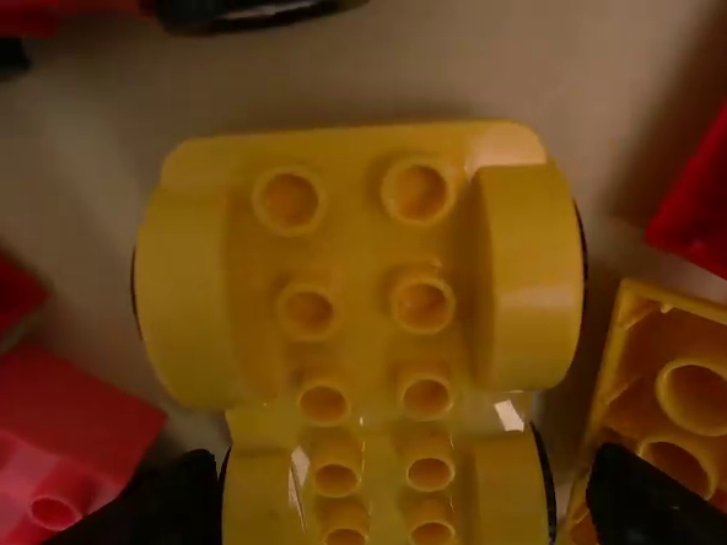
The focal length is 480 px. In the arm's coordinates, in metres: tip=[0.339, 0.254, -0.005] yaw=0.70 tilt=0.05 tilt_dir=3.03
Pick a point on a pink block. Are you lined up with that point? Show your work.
Pink block: pixel (68, 430)
Spot straight below the gripper: (406, 473)
Gap right in the image ≈ -0.064 m
Gap up in the image ≈ 0.011 m
Image right, in the arm's axes = (cos(yaw), sin(yaw)) = (cos(0.70), sin(0.70)) = (0.765, 0.644)
Image up, in the arm's axes = (-sin(yaw), cos(yaw)) = (-0.644, 0.765)
Move = gap right · image right + gap up · image up = -0.064 · (0.765, 0.644) + 0.011 · (-0.644, 0.765) = (-0.056, -0.033) m
Goal = tip + move = (0.339, 0.254) + (-0.056, -0.033) = (0.283, 0.221) m
Distance to move = √((-0.056)² + (-0.033)²) = 0.065 m
Lined up (within 0.02 m)? 0.065 ≥ 0.02, so no
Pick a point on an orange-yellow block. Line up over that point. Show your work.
Orange-yellow block: pixel (700, 398)
Spot straight below the gripper: (406, 473)
Gap right in the image ≈ 0.050 m
Gap up in the image ≈ 0.021 m
Image right, in the arm's axes = (cos(yaw), sin(yaw)) = (cos(0.70), sin(0.70)) = (0.765, 0.644)
Image up, in the arm's axes = (-sin(yaw), cos(yaw)) = (-0.644, 0.765)
Move = gap right · image right + gap up · image up = 0.050 · (0.765, 0.644) + 0.021 · (-0.644, 0.765) = (0.025, 0.048) m
Goal = tip + move = (0.339, 0.254) + (0.025, 0.048) = (0.364, 0.302) m
Distance to move = √(0.025² + 0.048²) = 0.054 m
Lined up already (within 0.02 m)? 0.054 ≥ 0.02, so no
